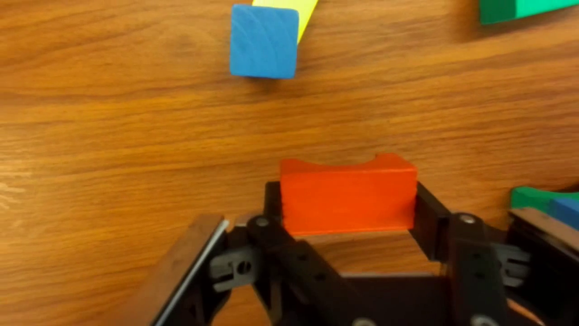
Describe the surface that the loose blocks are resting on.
A brown wood-grain surface.
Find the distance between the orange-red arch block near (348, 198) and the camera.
0.14 m
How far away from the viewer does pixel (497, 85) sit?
0.19 m
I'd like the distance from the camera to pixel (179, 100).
0.19 m
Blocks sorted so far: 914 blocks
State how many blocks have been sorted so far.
So far, 914 blocks have been sorted.
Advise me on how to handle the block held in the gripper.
Grip it firmly by its ends.
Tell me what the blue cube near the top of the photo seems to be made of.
It seems to be made of painted wood.
